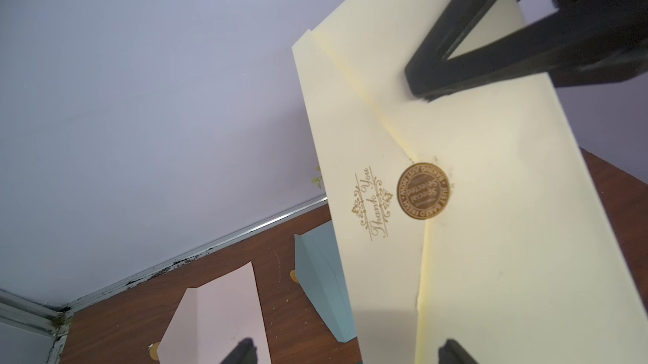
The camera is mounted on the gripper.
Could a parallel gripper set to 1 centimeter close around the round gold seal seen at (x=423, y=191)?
No
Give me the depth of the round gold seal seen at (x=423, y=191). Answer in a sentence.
The round gold seal seen at (x=423, y=191) is at a depth of 4.7 inches.
